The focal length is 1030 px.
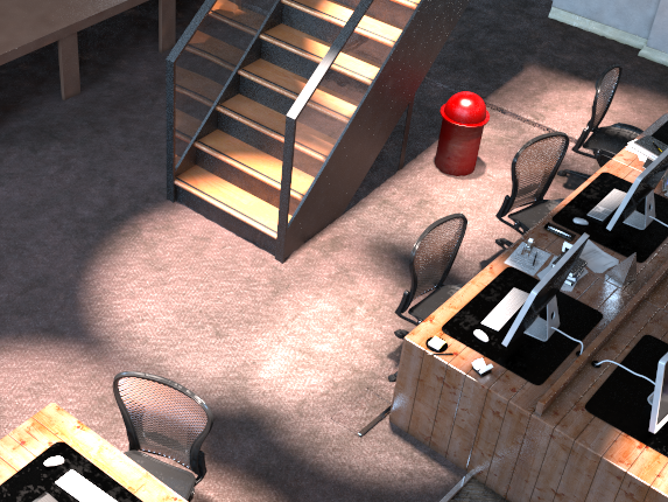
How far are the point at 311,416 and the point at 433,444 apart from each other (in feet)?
2.56

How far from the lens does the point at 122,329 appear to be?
710 cm

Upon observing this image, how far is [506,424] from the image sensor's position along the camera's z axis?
6036mm

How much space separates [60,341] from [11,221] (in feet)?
4.68

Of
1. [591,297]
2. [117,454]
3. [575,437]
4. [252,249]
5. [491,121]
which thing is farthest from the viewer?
[491,121]

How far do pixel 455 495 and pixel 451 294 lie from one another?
1.37m

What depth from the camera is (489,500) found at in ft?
20.7

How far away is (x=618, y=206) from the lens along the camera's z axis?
7.54 meters

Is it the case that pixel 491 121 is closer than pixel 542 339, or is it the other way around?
pixel 542 339

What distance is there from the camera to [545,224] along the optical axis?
7.28 m

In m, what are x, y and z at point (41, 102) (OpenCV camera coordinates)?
(-2.68, -1.36, 9.27)

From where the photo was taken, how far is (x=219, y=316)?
730cm

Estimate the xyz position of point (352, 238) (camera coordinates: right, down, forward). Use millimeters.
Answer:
(143, -97, 8146)

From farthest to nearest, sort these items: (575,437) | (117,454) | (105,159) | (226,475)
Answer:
(105,159), (226,475), (575,437), (117,454)

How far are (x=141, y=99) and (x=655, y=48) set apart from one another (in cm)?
537

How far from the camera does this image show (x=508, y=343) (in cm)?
614

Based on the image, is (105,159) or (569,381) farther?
(105,159)

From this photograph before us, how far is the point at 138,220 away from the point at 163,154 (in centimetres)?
95

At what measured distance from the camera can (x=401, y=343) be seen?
727 cm

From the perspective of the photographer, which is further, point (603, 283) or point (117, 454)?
point (603, 283)

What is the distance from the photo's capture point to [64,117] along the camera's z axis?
9109 mm

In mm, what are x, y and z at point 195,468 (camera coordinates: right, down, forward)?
(-753, 1178, 5601)

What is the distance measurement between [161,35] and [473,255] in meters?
4.02
